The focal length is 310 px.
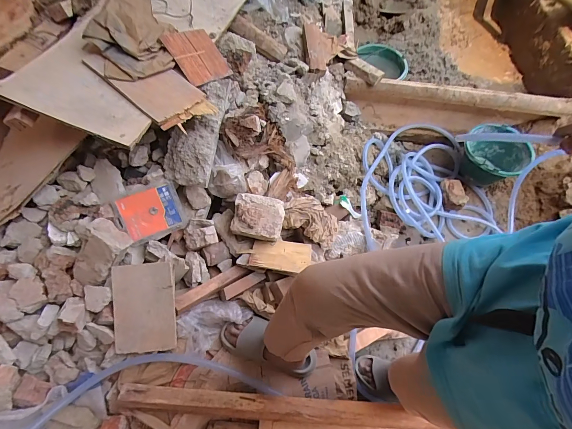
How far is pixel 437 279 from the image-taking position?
17.32 inches

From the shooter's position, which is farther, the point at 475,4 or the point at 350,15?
the point at 475,4

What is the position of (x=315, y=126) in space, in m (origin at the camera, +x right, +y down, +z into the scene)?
(0.105, -0.311, 1.106)

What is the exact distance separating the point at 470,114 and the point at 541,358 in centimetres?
137.0

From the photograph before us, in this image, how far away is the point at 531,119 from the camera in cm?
137.3

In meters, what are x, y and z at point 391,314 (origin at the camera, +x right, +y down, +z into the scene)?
(0.161, 0.152, 0.478)

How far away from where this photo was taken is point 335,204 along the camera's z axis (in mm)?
1165

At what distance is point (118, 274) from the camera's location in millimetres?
811

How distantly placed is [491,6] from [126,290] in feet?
7.671

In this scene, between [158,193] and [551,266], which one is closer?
[551,266]

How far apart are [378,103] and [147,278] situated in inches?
45.26

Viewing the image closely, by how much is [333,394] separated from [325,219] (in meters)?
0.517

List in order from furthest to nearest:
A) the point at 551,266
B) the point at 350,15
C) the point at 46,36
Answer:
the point at 350,15 > the point at 46,36 > the point at 551,266

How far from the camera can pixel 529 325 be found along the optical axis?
0.321m

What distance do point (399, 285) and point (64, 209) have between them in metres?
0.844

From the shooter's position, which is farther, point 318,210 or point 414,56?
point 414,56

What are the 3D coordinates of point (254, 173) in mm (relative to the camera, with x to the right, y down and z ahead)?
(-100, -130, 1005)

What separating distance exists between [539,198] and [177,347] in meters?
1.479

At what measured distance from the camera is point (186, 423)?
0.775 m

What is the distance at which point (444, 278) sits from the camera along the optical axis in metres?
0.437

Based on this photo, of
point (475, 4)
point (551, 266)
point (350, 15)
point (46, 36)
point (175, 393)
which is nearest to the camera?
point (551, 266)

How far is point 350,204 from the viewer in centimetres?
117.4

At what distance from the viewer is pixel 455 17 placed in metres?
1.791
